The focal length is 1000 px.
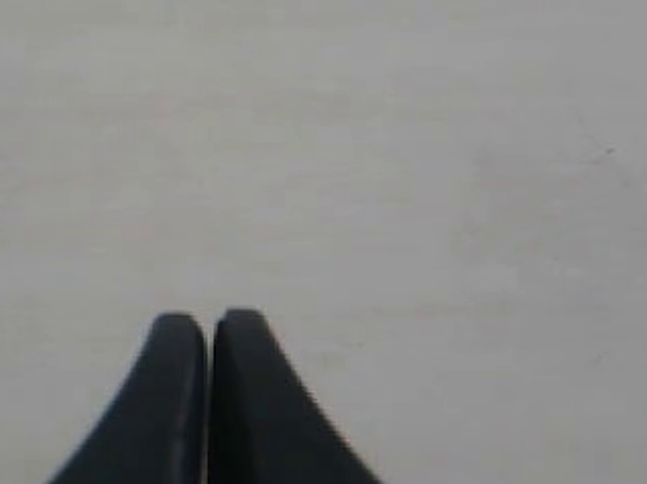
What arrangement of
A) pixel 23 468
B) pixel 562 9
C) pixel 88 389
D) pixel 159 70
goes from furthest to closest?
pixel 562 9 > pixel 159 70 > pixel 88 389 > pixel 23 468

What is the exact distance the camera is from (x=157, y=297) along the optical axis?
1.219 ft

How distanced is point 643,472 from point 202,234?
0.17m

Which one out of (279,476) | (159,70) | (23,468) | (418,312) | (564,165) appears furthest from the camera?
(159,70)

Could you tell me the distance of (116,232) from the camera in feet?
1.30

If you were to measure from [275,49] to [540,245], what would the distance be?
17.8 cm

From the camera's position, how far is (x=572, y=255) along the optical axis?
0.40 meters

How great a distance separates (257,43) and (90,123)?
105mm

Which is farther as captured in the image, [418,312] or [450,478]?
[418,312]

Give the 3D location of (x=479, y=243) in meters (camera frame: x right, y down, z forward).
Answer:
(0.060, 0.000, 0.402)

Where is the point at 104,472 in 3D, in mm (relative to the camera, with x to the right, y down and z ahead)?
(-18, 18, 82)

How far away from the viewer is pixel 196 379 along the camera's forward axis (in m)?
0.10

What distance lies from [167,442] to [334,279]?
295 mm

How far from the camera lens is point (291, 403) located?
97 mm

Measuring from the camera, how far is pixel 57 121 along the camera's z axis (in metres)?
0.45

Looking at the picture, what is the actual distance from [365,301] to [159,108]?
0.15 m

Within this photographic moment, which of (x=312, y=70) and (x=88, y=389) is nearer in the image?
(x=88, y=389)

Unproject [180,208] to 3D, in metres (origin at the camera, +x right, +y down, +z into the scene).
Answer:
(-0.059, -0.013, 0.410)

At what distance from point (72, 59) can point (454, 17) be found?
204 millimetres

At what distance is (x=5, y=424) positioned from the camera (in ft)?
1.07

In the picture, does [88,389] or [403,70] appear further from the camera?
[403,70]

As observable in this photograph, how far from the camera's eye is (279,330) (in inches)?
14.28

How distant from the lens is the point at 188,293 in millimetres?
374
